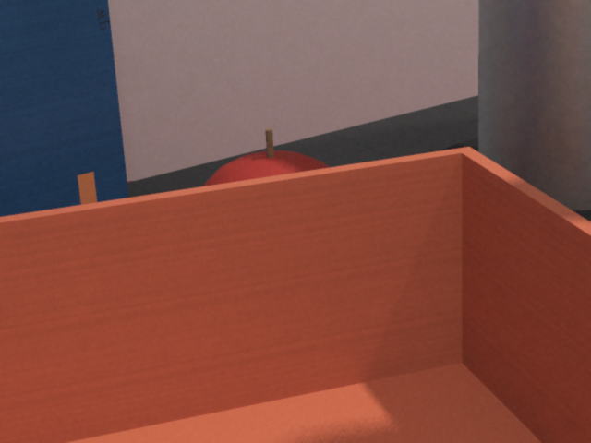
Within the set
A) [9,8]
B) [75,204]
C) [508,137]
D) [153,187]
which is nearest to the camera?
[9,8]

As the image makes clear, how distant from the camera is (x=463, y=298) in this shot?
1.259ft

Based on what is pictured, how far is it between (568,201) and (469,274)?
72 mm

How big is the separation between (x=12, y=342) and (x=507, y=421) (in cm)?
14.7

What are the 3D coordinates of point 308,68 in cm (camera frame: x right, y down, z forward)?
(3.5, -40.5, 317.8)

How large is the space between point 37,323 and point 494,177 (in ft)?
0.45

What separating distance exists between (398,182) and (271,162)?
7.2 cm

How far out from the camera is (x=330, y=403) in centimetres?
37.2

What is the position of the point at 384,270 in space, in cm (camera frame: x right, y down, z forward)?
(2.8, 1.5, 37.2)

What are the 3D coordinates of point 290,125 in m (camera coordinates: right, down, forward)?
(-0.014, -0.260, 3.234)

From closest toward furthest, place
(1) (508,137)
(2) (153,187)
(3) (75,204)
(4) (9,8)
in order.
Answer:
(4) (9,8)
(3) (75,204)
(1) (508,137)
(2) (153,187)

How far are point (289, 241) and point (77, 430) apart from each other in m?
0.09

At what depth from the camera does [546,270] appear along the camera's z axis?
0.33m

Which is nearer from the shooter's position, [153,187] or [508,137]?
[508,137]

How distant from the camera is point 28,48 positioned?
13.67 inches

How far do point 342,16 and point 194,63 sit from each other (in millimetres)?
409

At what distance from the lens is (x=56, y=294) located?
34.2 cm

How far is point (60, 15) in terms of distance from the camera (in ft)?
1.15

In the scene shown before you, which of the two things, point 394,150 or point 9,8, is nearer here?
point 9,8

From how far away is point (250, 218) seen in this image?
0.35 metres

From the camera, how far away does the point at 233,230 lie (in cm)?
35.2

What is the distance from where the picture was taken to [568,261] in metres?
0.31
